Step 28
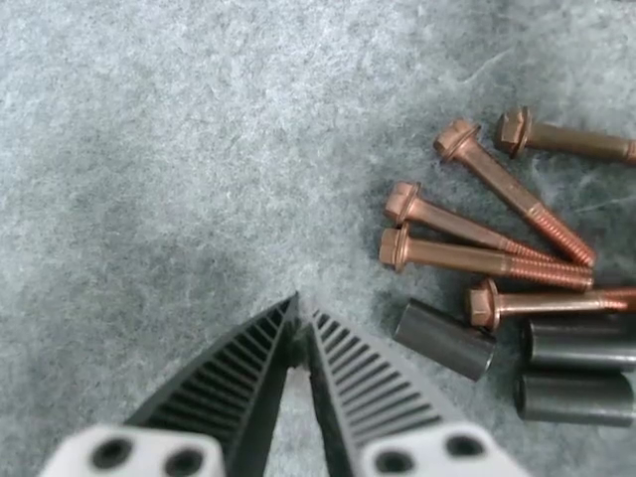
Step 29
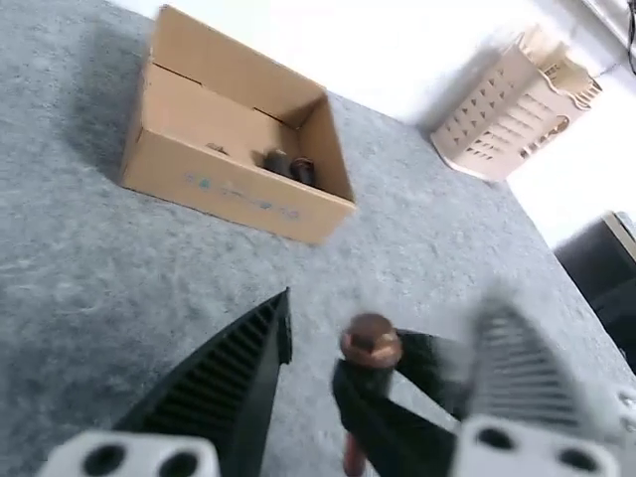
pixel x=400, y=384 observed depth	31.3cm
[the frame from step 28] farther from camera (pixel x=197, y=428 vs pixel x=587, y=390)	Pixel x=587, y=390
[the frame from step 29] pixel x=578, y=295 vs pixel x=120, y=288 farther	Pixel x=578, y=295
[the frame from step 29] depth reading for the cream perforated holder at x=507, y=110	57.9cm
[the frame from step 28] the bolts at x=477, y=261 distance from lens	16.9cm
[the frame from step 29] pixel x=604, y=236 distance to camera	114.6cm
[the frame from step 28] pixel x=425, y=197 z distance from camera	19.0cm
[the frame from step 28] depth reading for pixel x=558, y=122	18.6cm
